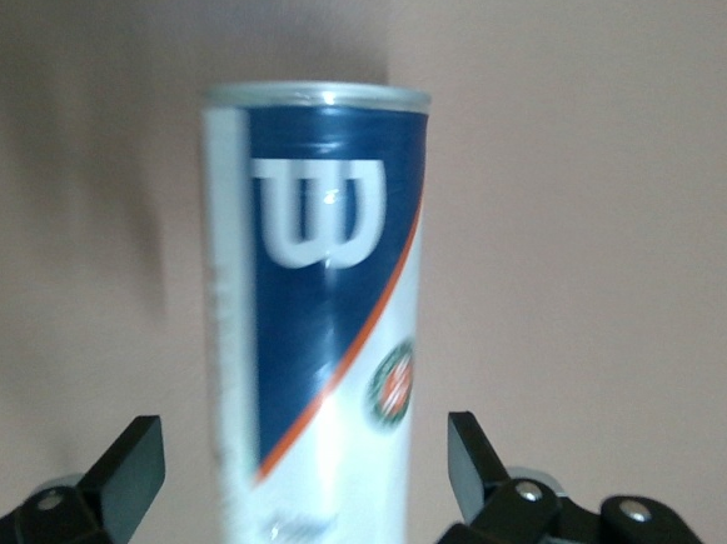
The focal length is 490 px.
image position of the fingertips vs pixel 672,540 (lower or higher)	Higher.
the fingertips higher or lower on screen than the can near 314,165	Lower.
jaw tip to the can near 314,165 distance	0.09 m.
